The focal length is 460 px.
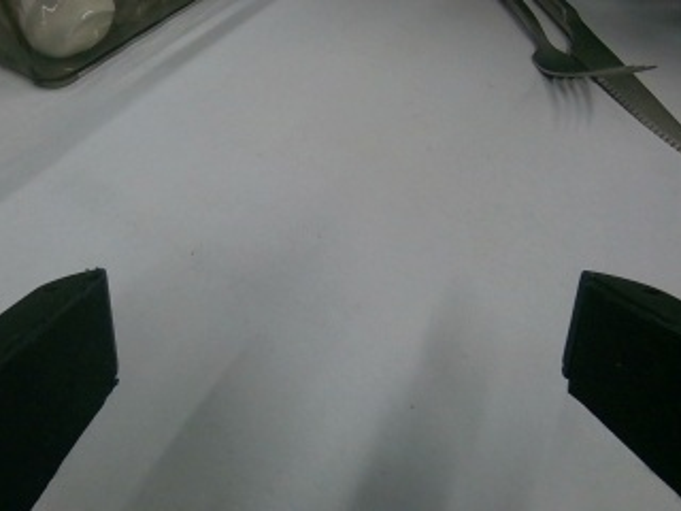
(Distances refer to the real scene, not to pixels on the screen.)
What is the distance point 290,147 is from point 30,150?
9.8 cm

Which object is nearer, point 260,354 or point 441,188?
point 260,354

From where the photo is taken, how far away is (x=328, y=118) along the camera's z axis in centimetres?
19.8

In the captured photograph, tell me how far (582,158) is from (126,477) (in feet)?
0.680

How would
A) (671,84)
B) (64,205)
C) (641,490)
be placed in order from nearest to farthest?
(641,490)
(64,205)
(671,84)

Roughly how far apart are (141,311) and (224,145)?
0.251 feet

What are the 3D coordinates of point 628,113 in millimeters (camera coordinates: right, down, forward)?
(136, -67, 232)

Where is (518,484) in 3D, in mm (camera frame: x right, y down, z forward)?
(45, 59, 123)

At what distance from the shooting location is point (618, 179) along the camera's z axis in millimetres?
202

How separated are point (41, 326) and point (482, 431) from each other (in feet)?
0.368

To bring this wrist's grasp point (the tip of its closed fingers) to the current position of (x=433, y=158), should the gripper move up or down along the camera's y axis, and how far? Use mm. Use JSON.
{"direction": "up", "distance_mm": 47}

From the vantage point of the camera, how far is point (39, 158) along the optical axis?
0.525 feet

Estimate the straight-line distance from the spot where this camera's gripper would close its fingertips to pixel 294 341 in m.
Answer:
0.031

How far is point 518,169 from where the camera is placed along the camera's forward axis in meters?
0.197

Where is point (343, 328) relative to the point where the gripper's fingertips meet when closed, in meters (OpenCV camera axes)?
(0.002, 0.015, 0.027)

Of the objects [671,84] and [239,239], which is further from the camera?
[671,84]

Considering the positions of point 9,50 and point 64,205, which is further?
point 9,50

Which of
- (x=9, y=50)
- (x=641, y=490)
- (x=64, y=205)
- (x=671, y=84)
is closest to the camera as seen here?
(x=641, y=490)

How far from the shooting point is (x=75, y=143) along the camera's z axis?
0.167 metres

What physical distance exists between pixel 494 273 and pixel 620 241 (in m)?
0.056

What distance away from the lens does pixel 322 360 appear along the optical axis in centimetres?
13.4

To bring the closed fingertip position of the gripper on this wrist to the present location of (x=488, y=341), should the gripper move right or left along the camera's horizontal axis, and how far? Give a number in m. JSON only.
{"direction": "right", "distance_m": 0.046}

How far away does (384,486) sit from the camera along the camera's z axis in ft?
0.383

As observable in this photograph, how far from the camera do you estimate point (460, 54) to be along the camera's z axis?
24.4 centimetres

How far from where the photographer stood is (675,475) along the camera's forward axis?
0.222ft

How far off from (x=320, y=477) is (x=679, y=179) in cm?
19.5

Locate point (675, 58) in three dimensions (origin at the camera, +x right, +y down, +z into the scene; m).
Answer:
(0.182, -0.108, 0.269)
